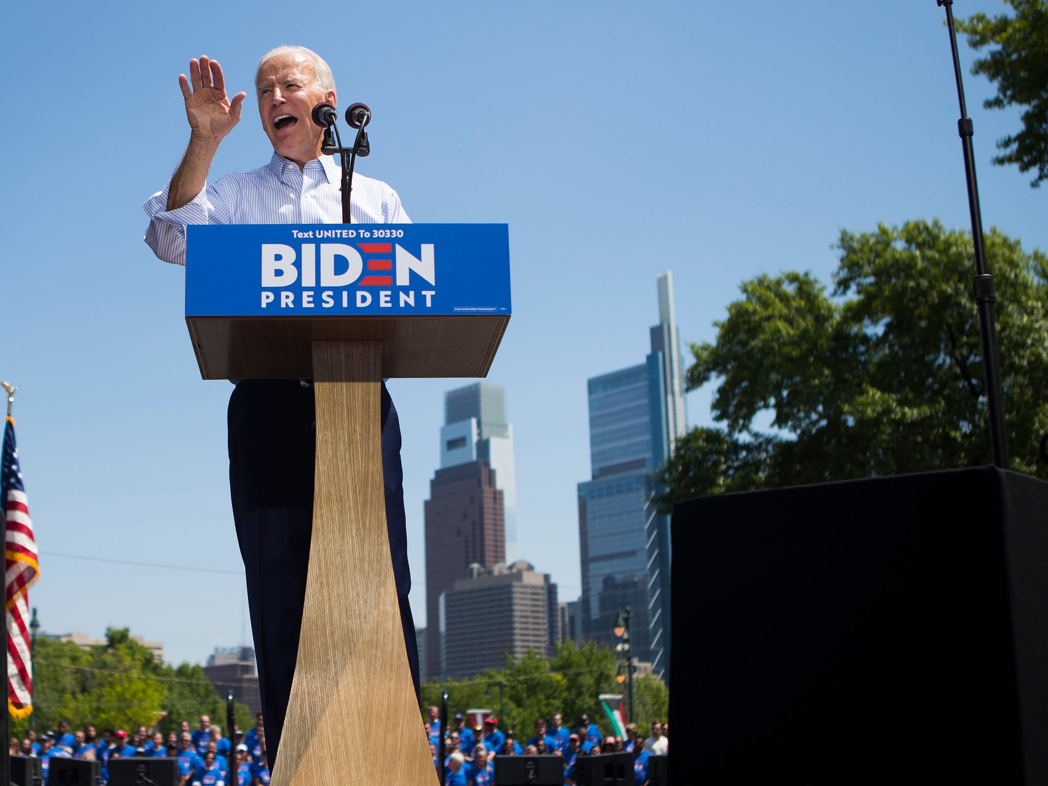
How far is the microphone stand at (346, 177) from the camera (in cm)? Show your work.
Opposite edges: (365, 132), (343, 223)
Real span ≈ 27.2 cm
Span in the image = √((365 − 343)² + (223 − 132)²) = 94 px
Focal length ≈ 1100 px
Depth = focal length × real span ÷ span in the image = 1100 × 27.2 ÷ 94 = 318.3 cm
